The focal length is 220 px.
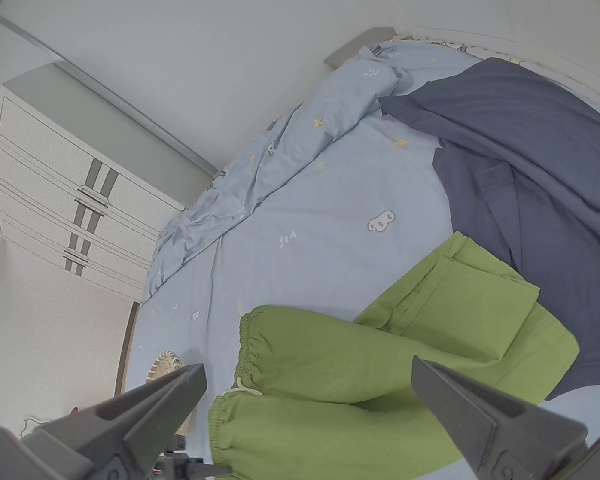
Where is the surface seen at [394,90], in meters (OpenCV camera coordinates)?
(0.256, -0.415, 0.523)

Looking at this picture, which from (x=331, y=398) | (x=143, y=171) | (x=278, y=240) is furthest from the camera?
(x=143, y=171)

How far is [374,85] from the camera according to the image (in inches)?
21.12

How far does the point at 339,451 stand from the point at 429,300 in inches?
8.27

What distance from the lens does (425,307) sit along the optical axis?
254mm

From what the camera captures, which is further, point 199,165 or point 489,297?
point 199,165

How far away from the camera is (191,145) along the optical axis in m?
1.544

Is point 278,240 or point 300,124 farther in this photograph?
point 300,124

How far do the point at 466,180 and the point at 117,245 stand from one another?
2.063 meters

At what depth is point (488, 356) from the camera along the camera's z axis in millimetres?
167

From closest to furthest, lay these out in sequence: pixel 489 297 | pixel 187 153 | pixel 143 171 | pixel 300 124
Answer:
pixel 489 297 → pixel 300 124 → pixel 143 171 → pixel 187 153

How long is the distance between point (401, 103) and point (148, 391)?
61.5 centimetres

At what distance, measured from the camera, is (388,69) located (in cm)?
52.4

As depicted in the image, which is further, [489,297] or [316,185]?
[316,185]

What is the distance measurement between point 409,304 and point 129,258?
80.98 inches

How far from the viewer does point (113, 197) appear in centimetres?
117.3

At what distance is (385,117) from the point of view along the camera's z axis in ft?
1.705

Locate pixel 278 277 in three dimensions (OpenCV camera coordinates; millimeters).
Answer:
(-48, 82, 479)

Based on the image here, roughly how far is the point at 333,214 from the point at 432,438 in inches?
16.09

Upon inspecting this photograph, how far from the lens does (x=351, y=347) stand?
25.0cm

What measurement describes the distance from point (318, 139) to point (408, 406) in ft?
2.081

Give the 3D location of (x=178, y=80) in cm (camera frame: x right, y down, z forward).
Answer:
(-80.0, -106.4, 119.5)

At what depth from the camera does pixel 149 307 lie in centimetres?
103.9
